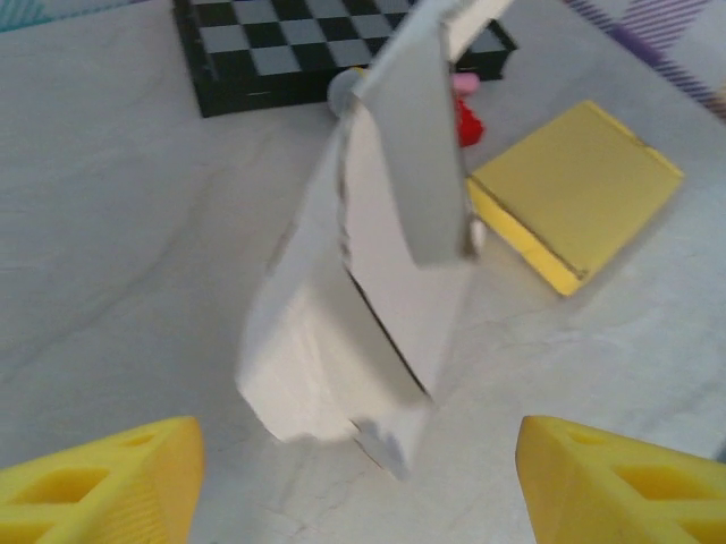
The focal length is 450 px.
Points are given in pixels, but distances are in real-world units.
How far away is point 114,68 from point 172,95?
7.1 cm

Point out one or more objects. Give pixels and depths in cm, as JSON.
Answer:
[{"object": "chessboard", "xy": [284, 45], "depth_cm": 44.4}]

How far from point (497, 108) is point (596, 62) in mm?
198

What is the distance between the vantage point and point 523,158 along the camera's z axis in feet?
1.393

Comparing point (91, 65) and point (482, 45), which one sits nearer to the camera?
point (91, 65)

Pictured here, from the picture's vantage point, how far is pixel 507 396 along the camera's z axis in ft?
1.119

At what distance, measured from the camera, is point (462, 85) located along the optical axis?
19.27 inches

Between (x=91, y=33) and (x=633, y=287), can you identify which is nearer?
(x=633, y=287)

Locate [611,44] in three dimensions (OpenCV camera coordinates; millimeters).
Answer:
(357, -320, 615)

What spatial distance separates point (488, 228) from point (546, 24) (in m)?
0.391

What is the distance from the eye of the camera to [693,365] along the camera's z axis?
0.379 meters

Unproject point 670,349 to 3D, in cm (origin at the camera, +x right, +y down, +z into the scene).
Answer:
(27.4, 6.6, 38.4)

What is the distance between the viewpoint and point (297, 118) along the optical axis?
0.453 metres

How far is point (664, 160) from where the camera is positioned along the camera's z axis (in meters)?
0.453

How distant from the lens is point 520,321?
1.230 feet

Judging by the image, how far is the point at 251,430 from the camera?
11.89 inches

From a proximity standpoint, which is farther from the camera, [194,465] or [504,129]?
[504,129]

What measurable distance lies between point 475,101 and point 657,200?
216 mm
